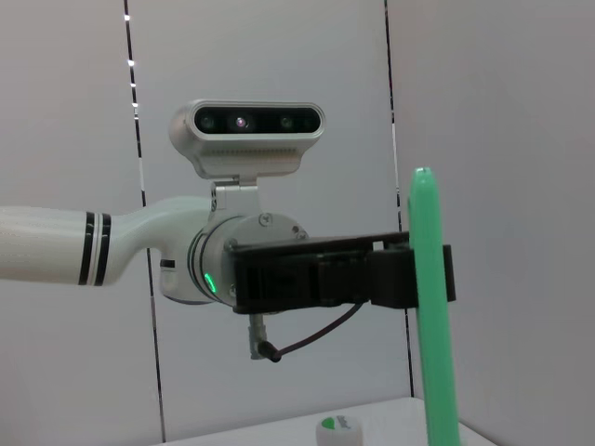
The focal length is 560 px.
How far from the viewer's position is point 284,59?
861 millimetres

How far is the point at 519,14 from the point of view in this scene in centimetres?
65.7

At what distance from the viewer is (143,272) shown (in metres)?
0.815

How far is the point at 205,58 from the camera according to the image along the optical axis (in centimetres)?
82.8

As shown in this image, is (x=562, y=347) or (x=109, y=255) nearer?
(x=109, y=255)

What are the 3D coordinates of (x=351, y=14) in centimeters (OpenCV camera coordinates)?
(7.6, -33.0, 89.1)

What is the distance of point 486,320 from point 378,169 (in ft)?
0.974

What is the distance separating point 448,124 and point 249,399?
50.1 centimetres

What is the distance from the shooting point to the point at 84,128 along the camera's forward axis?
78.5cm

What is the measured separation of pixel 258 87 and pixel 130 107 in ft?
0.618

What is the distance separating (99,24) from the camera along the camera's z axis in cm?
78.5

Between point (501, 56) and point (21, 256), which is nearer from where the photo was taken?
point (21, 256)

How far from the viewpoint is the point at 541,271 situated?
0.648 m

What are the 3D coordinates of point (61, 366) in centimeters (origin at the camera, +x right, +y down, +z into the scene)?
(-33.4, 19.7, 78.6)

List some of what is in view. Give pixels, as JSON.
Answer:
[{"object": "stick", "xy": [432, 317]}]

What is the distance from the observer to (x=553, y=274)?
63.1 cm

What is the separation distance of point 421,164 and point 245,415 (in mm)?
466
